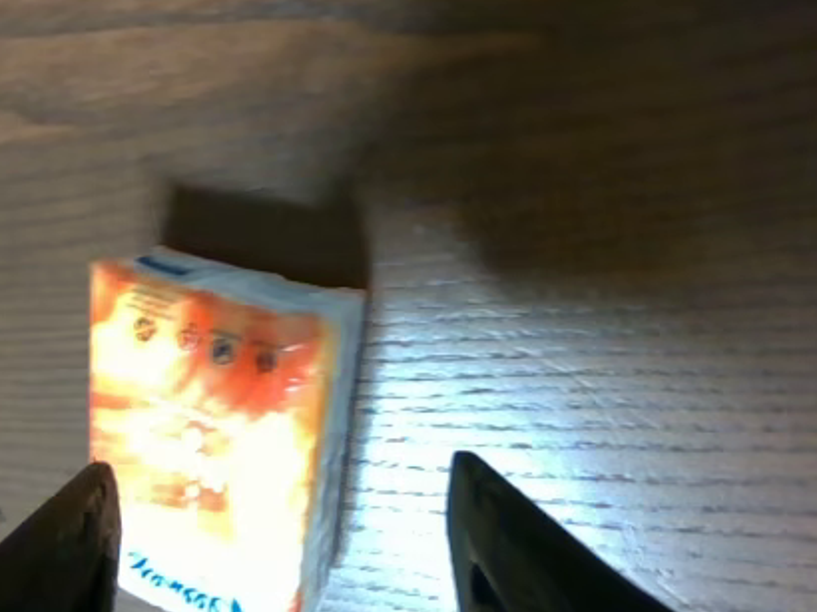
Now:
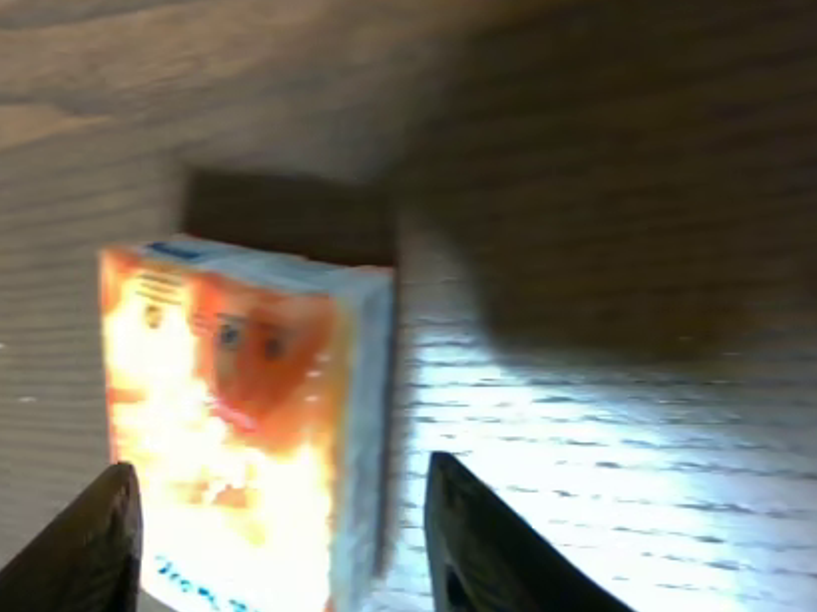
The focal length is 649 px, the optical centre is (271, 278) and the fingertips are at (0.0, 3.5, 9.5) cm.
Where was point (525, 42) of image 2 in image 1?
[457, 83]
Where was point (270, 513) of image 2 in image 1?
[246, 512]
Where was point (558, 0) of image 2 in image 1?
[485, 50]
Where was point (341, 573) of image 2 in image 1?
[310, 564]
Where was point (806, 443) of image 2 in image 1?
[674, 421]
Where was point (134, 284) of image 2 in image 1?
[126, 297]
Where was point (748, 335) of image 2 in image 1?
[632, 334]
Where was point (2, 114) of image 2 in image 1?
out of view
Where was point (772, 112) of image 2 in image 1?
[653, 153]
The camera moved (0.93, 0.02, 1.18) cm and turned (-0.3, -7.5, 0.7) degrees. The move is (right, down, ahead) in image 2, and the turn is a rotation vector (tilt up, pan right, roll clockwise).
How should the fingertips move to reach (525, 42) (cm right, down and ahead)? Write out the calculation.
Same point in image 1: (457, 83)
Lens distortion: small
Corrected for the turn = (457, 83) rotated by (0.3, 7.5, -0.7) degrees = (551, 67)
Parallax in x = 551 − 525 = 26 px
Pixels from centre = 551 − 271 = 280 px
Depth = (focal length × move right − pixels from centre × move ahead) / parallax = (649 × 0.93 − 280 × 1.18) / 26 = (603.57 − 330.4) / 26 = 273.17 / 26 = 10.5 cm
Right of the camera = (x − centre x) × depth / focal length = (525 − 271) × 10.5 / 649 = 4.1 cm
Down from the camera = (y − centre y) × depth / focal length = (42 − 278) × 10.5 / 649 = -3.8 cm
From the fingertips = (right, down, depth) − fingertips = (4.1, -3.8, 10.5) − (0.0, 3.5, 9.5) = (4.1, -7.3, 1.0) cm
Between the fingers? no
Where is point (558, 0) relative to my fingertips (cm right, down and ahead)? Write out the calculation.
Same point in image 1: (485, 50)
Lens distortion: small
Corrected for the turn = (485, 50) rotated by (0.3, 7.5, -0.7) degrees = (581, 30)
Parallax in y = 30 − 0 = 30 px
Pixels from centre = 30 − 278 = -248 px
Depth = (focal length × move down − pixels from centre × move ahead) / parallax = (649 × 0.02 − (-248) × 1.18) / 30 = (12.98 − (-292.64)) / 30 = 305.62 / 30 = 10.2 cm
Right of the camera = (x − centre x) × depth / focal length = (558 − 271) × 10.2 / 649 = 4.5 cm
Down from the camera = (y − centre y) × depth / focal length = (0 − 278) × 10.2 / 649 = -4.4 cm
From the fingertips = (right, down, depth) − fingertips = (4.5, -4.4, 10.2) − (0.0, 3.5, 9.5) = (4.5, -7.9, 0.7) cm
Between the fingers? no
